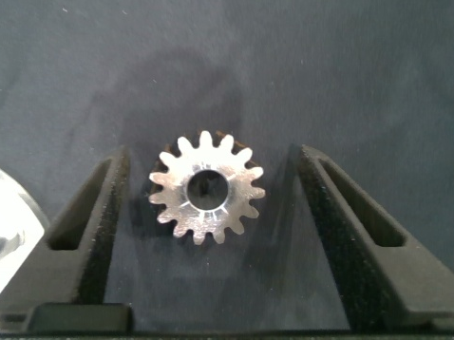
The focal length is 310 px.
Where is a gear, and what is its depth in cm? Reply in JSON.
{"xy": [208, 162], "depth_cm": 11.0}
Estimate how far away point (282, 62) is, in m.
0.126
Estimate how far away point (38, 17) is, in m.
0.121
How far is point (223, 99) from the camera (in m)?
0.129
